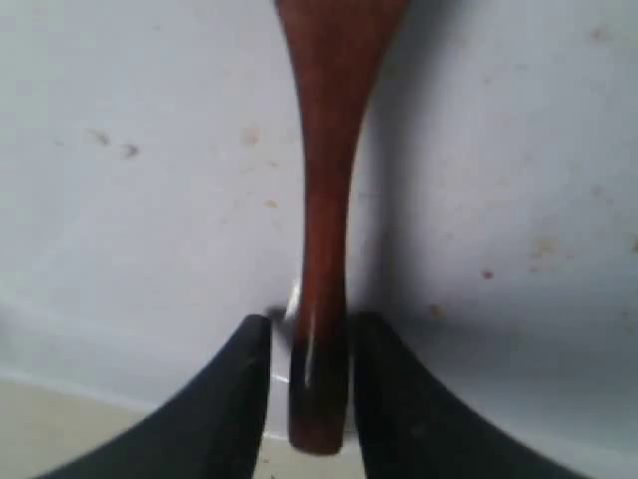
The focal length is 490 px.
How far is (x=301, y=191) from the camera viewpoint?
0.339 ft

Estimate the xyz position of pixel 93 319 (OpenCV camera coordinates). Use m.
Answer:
(-0.062, 0.028, 0.137)

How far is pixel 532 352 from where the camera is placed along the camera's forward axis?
12.9 centimetres

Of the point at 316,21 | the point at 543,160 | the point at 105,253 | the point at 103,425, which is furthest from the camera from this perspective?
the point at 103,425

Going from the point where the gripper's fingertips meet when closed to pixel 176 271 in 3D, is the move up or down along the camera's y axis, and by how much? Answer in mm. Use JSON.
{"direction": "up", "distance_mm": 19}

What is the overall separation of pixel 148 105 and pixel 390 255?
2.38 inches

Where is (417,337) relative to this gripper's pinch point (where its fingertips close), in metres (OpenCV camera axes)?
(0.027, -0.001, 0.009)

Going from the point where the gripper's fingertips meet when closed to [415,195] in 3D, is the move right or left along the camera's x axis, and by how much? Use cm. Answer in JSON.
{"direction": "right", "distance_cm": 2.1}

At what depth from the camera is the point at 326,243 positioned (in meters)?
0.096

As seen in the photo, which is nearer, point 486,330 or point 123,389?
point 486,330

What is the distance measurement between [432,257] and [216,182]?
0.051 meters

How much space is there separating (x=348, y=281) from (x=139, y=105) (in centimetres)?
6.1

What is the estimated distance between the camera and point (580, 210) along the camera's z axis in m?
0.101

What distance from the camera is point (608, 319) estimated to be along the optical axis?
11.9 cm

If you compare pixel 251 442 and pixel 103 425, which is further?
pixel 103 425

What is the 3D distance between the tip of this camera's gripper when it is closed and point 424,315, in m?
0.028

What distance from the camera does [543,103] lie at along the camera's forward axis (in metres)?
0.088

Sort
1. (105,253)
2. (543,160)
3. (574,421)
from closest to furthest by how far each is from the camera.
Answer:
(543,160)
(105,253)
(574,421)

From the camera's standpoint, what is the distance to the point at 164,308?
0.131 m

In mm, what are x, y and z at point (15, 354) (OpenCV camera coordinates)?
(-91, 41, 149)

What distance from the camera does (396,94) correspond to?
8.9cm

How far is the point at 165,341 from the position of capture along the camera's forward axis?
14.0 centimetres

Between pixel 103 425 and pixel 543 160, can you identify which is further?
pixel 103 425

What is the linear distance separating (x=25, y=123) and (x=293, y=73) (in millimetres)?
59

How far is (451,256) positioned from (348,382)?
0.122 feet

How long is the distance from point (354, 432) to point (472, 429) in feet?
0.287

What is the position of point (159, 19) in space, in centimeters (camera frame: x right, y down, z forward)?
(-2.7, -3.4, 8.5)
